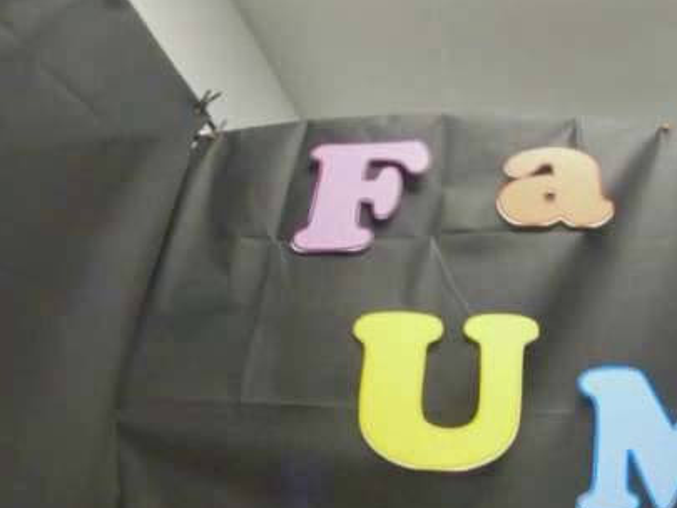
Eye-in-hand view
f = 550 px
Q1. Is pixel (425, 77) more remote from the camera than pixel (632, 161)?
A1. Yes

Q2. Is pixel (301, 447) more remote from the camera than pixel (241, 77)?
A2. No

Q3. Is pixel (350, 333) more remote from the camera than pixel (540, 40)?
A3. No

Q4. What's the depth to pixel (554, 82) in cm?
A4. Approximately 266 cm

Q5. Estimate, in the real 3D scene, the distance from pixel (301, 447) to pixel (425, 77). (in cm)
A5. Approximately 257 cm

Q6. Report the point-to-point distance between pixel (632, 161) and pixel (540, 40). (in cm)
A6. Approximately 166 cm

